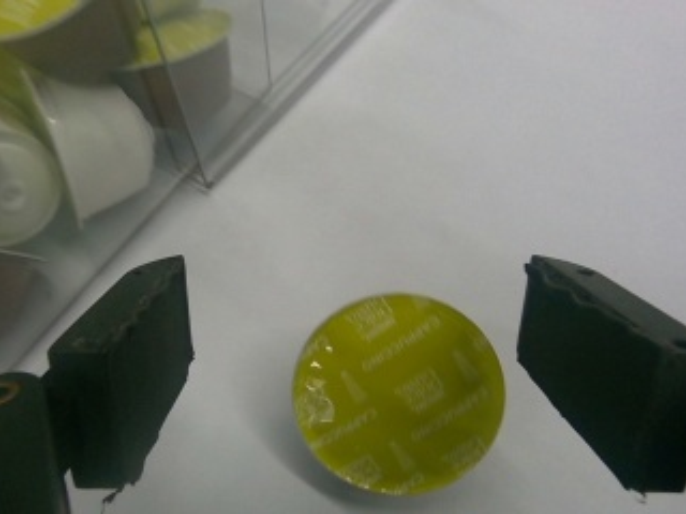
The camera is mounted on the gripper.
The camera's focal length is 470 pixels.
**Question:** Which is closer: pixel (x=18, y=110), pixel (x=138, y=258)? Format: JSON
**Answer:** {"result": "pixel (x=18, y=110)"}

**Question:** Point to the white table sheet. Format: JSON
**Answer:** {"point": [556, 138]}

